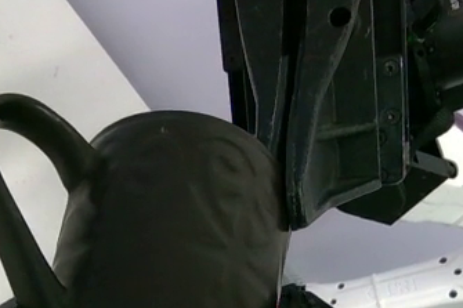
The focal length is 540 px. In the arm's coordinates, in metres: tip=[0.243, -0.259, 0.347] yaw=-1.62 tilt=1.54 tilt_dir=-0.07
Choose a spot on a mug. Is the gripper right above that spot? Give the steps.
Mug: at (169, 275)
Spot straight below the gripper: (171, 299)
Gap right in the image ≈ -0.021 m
Gap up in the image ≈ -0.012 m (measured in the arm's xy plane; from this camera angle, the point appears above the landing spot)
Image right, in the arm's axes = (cos(yaw), sin(yaw)) = (cos(-1.62), sin(-1.62)) = (-0.049, -0.999)
Image up, in the arm's axes = (-sin(yaw), cos(yaw)) = (0.999, -0.049)
Move = gap right × image right + gap up × image up = -0.021 × (-0.049, -0.999) + (-0.012) × (0.999, -0.049) = (-0.011, 0.022) m
New position = tip + move = (0.243, -0.259) + (-0.011, 0.022) = (0.232, -0.237) m
Distance to move = √((-0.011)² + 0.022²) = 0.025 m
Lined up (within 0.02 m)? 0.025 ≥ 0.02, so no
